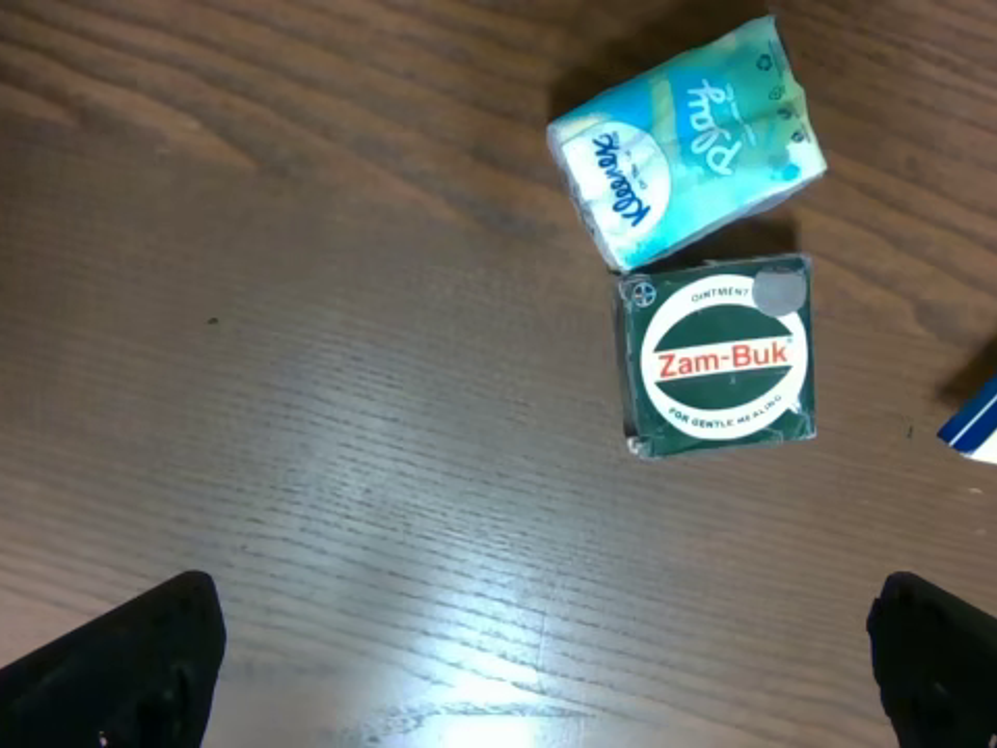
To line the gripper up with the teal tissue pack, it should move 44 mm to the right and 44 mm up.
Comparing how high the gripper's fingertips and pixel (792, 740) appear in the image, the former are higher.
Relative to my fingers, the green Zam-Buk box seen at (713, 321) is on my right.
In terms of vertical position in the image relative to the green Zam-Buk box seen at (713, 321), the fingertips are further down.
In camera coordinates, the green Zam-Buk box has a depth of 222 mm.
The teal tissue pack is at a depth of 202 mm.
